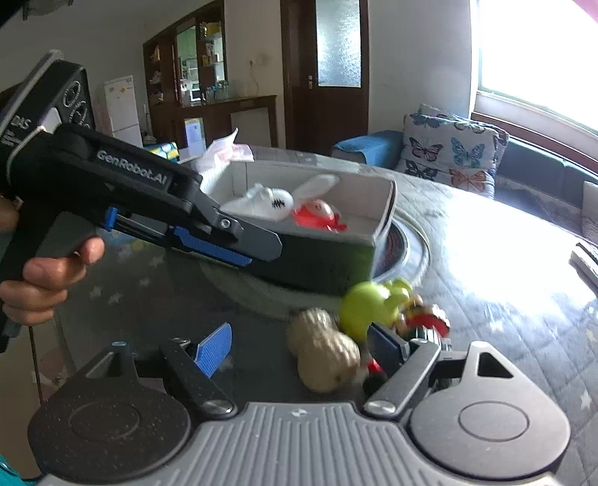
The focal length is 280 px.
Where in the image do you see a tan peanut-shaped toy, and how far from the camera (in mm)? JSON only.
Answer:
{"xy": [325, 355], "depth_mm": 175}

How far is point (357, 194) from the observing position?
0.404 meters

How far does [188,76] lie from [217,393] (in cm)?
472.9

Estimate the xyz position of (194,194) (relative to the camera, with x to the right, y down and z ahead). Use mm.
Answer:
(-45, -28, 113)

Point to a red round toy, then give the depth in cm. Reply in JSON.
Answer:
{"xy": [318, 217], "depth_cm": 33.2}

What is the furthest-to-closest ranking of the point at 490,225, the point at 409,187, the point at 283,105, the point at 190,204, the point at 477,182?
the point at 283,105 → the point at 477,182 → the point at 409,187 → the point at 490,225 → the point at 190,204

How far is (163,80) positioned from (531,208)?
4845 millimetres

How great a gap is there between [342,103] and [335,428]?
256.7 centimetres

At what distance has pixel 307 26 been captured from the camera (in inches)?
76.17

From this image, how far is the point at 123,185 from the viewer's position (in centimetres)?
9.4

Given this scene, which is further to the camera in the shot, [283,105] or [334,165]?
[283,105]

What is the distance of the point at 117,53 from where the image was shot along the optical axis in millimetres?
2727

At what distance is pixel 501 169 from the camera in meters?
1.331

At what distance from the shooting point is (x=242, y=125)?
2.747 metres

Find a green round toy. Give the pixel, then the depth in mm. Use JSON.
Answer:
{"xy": [364, 307], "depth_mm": 205}

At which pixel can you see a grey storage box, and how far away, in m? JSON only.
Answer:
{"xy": [325, 269], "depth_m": 0.264}

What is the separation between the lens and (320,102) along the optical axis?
2.312 metres

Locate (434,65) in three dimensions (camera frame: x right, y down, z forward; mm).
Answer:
(933, -1340, 1401)

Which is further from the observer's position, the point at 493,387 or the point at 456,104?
the point at 456,104

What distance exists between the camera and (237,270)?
0.320 m

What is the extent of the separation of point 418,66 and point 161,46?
3.811 meters

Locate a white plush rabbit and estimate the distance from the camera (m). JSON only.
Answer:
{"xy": [269, 202], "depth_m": 0.366}
